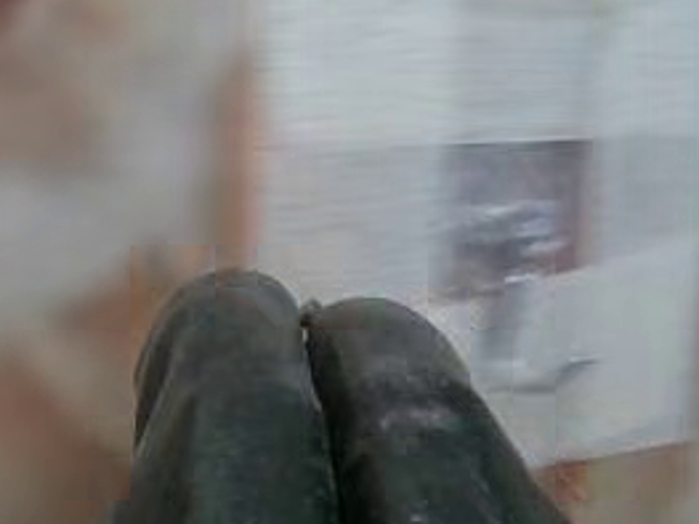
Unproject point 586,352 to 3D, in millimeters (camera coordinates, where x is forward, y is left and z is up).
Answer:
(177, -37, -14)

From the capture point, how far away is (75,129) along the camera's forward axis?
0.12m

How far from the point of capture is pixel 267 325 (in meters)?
0.09

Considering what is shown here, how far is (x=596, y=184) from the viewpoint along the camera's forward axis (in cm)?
17.0

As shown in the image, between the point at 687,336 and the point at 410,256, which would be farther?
the point at 687,336

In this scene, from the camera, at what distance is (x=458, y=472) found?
0.220 feet

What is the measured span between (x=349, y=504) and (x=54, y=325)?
6.3 cm

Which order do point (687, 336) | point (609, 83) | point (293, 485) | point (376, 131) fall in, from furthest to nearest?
point (687, 336) → point (609, 83) → point (376, 131) → point (293, 485)

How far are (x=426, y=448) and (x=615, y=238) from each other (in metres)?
0.11

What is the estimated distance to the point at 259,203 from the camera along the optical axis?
132mm

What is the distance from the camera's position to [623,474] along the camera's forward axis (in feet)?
0.63

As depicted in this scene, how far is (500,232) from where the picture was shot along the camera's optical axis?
0.16 metres

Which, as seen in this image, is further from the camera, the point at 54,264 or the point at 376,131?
the point at 376,131

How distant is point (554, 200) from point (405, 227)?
2.9 cm

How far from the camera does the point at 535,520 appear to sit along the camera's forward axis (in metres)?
0.07

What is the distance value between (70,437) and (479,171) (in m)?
0.07

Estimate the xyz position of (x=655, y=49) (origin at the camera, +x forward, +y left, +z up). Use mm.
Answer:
(173, -47, 33)

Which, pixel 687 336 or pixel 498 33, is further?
pixel 687 336

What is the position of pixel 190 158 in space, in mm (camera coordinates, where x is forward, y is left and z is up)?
(125, 19, 13)

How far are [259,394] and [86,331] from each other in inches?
2.23

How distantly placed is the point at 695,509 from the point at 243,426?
163 mm

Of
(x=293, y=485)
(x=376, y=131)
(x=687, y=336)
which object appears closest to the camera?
(x=293, y=485)

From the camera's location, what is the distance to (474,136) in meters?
0.15
